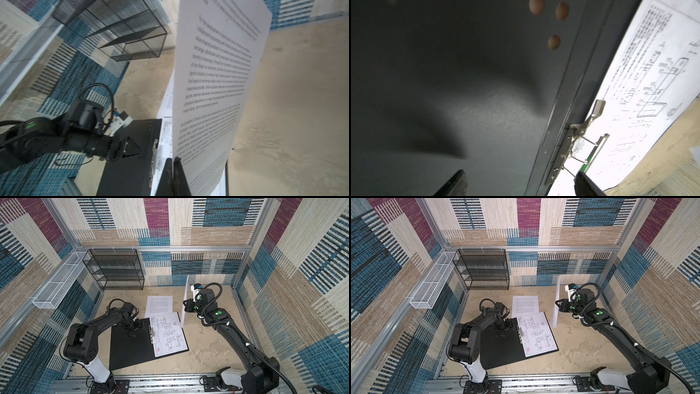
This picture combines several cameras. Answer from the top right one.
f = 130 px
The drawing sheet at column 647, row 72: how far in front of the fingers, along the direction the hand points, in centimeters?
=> 6.9 cm
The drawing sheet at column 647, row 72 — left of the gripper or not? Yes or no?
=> no
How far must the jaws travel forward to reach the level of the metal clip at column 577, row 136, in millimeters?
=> 52 mm
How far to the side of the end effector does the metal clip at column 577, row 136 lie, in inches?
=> 2.3 in to the right
